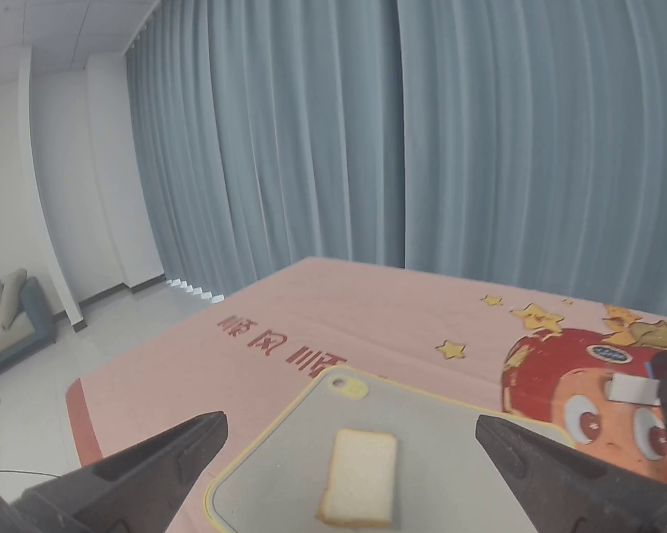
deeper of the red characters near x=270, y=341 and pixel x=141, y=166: Pixel x=141, y=166.
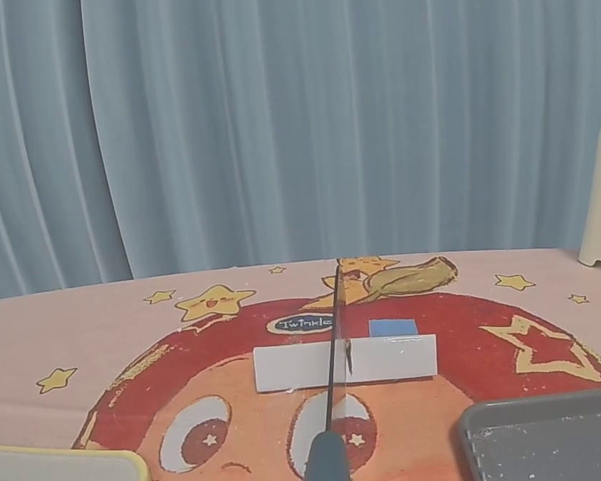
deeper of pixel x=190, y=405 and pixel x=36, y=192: Pixel x=36, y=192.
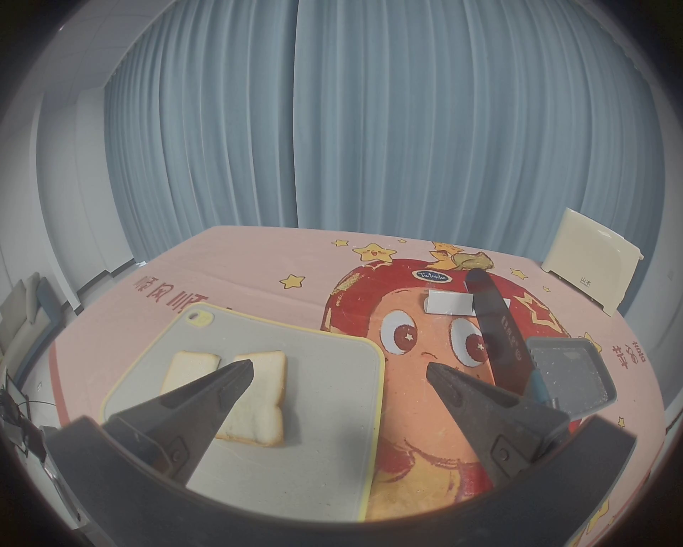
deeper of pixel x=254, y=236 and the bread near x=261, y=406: Pixel x=254, y=236.
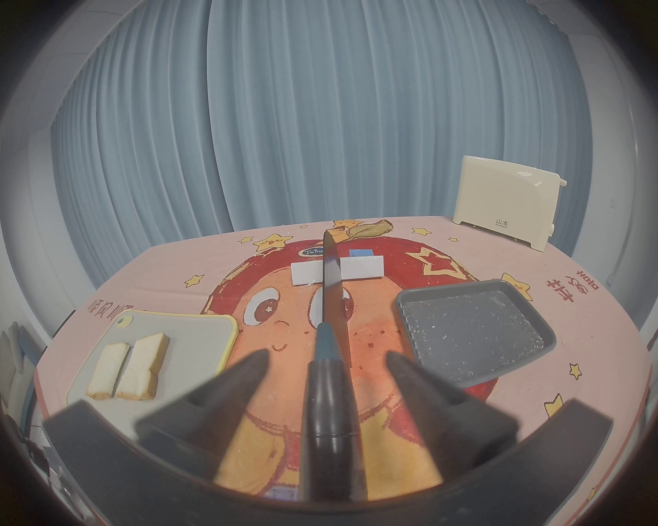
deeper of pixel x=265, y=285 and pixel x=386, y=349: Pixel x=265, y=285.
